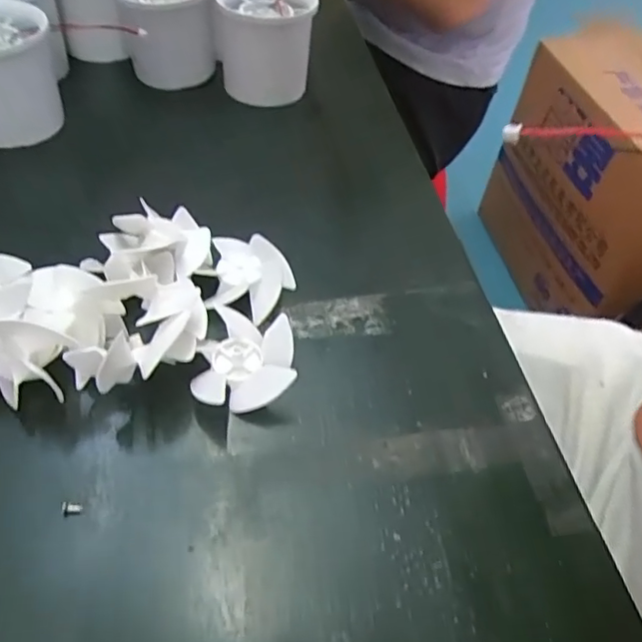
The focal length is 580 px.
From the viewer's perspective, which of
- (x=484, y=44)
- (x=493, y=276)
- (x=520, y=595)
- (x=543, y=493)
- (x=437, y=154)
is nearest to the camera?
(x=520, y=595)

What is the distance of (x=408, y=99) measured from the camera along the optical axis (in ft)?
2.111

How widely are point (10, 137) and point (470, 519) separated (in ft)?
0.903

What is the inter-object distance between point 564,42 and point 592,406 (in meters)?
1.008

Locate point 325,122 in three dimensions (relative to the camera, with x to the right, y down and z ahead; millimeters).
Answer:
(3, -122, 351)

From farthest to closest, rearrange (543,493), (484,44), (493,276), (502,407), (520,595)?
(493,276), (484,44), (502,407), (543,493), (520,595)

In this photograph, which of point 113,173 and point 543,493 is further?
point 113,173

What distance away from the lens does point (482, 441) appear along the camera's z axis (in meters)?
0.204

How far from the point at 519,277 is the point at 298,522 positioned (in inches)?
62.07

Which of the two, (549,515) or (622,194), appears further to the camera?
(622,194)

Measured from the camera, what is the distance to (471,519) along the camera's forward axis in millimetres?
186

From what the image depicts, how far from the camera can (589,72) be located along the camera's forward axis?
1103 millimetres

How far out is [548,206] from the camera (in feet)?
3.647

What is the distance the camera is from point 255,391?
197 mm

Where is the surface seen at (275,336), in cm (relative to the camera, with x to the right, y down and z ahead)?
(-1.7, 0.6, 20.8)

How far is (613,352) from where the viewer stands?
1.141 ft

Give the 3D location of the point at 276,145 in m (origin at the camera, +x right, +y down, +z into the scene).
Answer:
(-0.028, -0.110, 0.355)

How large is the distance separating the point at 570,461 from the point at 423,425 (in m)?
0.143

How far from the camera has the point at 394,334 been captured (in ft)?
0.759

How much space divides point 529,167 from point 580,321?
3.201 feet

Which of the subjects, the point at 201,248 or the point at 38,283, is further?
the point at 201,248

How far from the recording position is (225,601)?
16.3 centimetres

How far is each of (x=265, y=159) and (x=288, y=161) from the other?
0.049 ft
